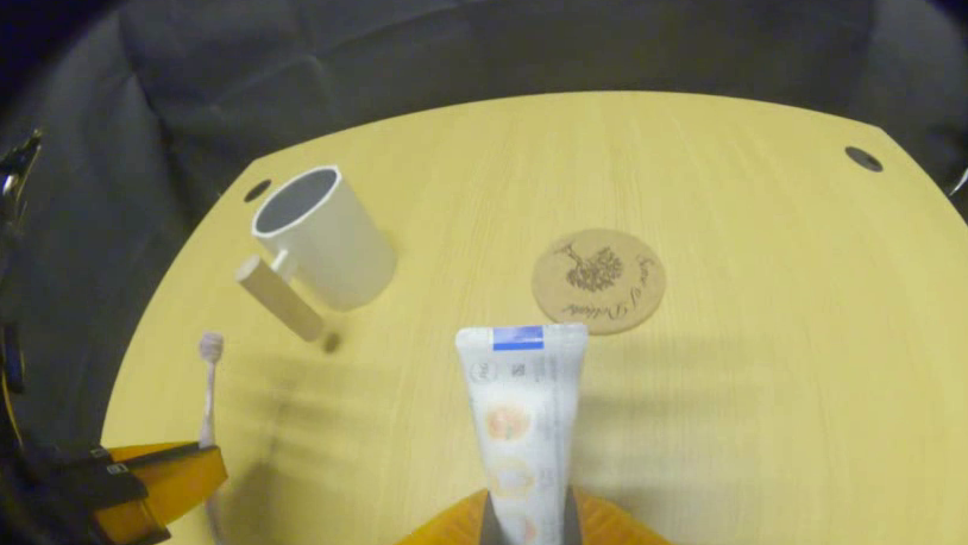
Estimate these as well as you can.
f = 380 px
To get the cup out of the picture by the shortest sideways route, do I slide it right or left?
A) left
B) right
A
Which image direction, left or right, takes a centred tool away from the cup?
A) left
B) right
B
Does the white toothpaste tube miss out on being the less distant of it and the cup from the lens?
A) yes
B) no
B
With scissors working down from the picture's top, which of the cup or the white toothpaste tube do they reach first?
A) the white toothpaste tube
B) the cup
B
